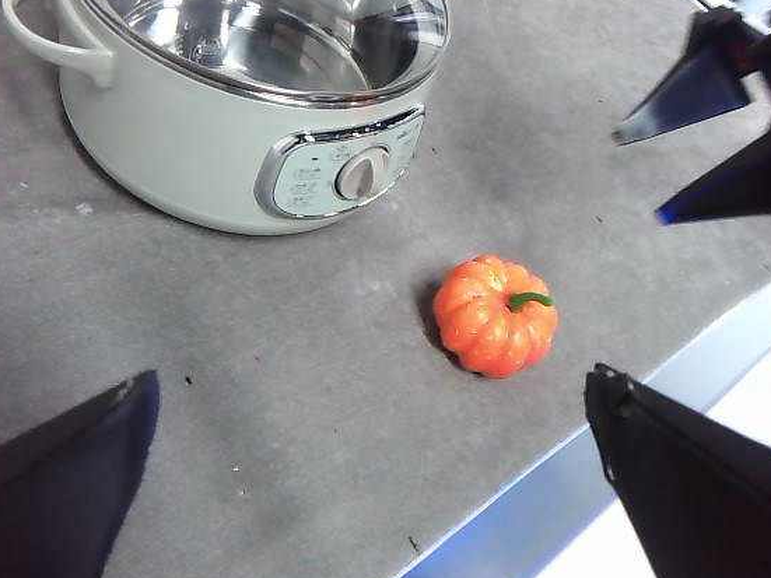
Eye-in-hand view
**Question:** Along the line the hand is pointing, how far ahead of the fingertips does the pot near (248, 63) lie?
Options: 38.9 cm | 19.9 cm | 149.1 cm | 76.2 cm
**Answer:** 38.9 cm

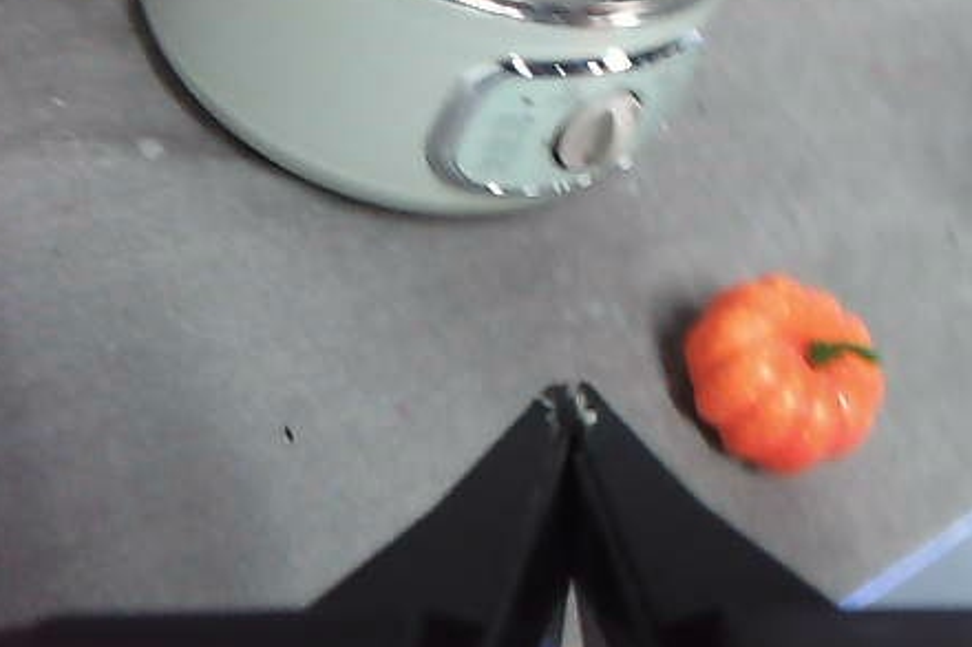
**Question:** Along the line the hand is pointing, how far ahead of the fingertips does the round knob near (599, 131) lie?
Options: 39.9 cm | 26.3 cm
**Answer:** 26.3 cm

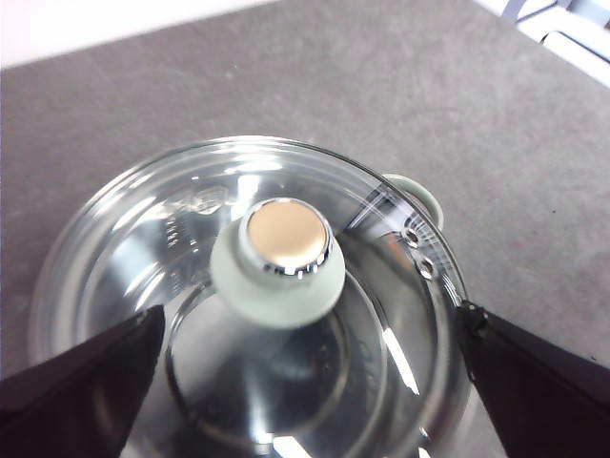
**Question:** Along the line the hand is pointing, how far ahead of the fingertips does the lid lie?
Options: 8.0 cm | 13.4 cm
**Answer:** 13.4 cm

